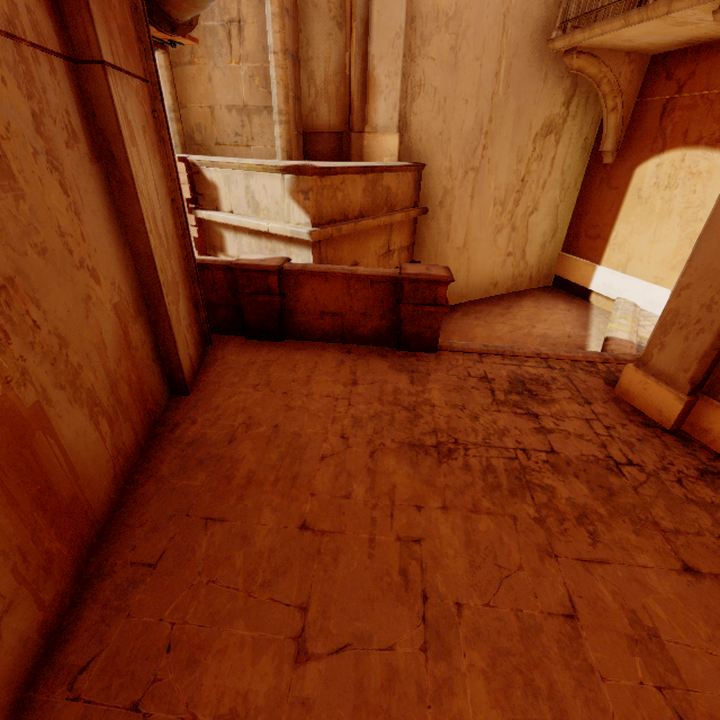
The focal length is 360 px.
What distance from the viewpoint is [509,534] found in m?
2.89

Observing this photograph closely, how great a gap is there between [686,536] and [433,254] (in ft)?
24.3

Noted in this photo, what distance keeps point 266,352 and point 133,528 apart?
2885 mm

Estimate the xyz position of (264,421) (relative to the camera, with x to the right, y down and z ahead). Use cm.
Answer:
(-105, 68, 399)

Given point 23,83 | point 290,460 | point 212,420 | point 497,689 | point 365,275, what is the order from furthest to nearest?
point 365,275, point 212,420, point 290,460, point 23,83, point 497,689

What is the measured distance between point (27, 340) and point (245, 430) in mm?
2066

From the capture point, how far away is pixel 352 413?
415 centimetres

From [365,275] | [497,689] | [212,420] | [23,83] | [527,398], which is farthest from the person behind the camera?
[365,275]

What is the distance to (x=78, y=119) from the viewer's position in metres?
2.77

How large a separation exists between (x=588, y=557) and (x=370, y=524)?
168 cm

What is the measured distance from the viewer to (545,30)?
281 inches

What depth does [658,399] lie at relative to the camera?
4.15m

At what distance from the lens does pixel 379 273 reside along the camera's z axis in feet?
16.4

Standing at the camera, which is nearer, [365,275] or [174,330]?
[174,330]

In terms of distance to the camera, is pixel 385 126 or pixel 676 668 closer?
pixel 676 668

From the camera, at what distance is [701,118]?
20.7ft

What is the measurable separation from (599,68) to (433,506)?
8730mm

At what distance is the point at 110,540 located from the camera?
2.74 meters

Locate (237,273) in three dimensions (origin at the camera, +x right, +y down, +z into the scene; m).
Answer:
(-1.74, -1.22, 5.12)

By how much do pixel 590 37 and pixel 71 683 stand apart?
10.1m

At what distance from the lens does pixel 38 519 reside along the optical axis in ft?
7.02

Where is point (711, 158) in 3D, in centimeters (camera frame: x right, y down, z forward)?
(608, -349, 623)

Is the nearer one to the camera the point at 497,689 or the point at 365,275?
the point at 497,689
